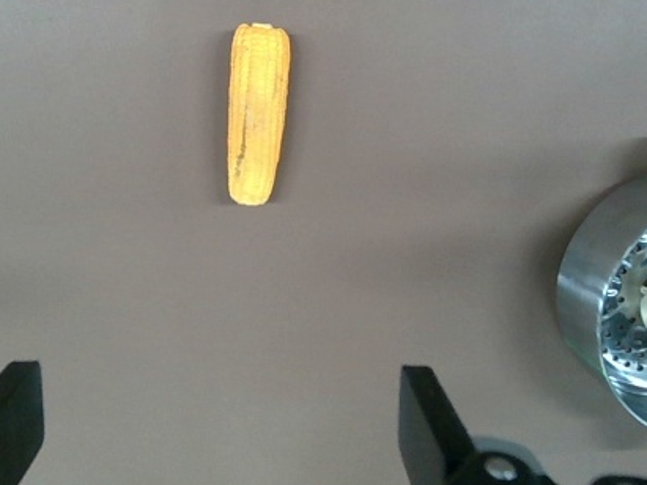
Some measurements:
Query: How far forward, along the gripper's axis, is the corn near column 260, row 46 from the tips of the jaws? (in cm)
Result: 34.9
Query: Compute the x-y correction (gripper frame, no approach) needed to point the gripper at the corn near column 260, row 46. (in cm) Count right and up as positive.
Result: [0.9, 11.1]
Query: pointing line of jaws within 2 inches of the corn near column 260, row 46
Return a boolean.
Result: false
